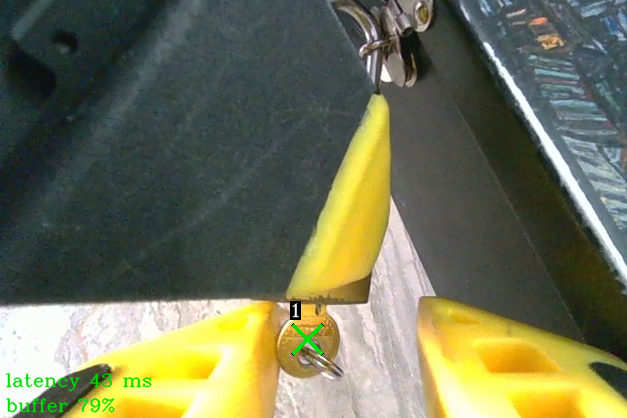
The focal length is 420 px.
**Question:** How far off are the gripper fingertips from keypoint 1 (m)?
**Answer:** It measures 0.011 m.

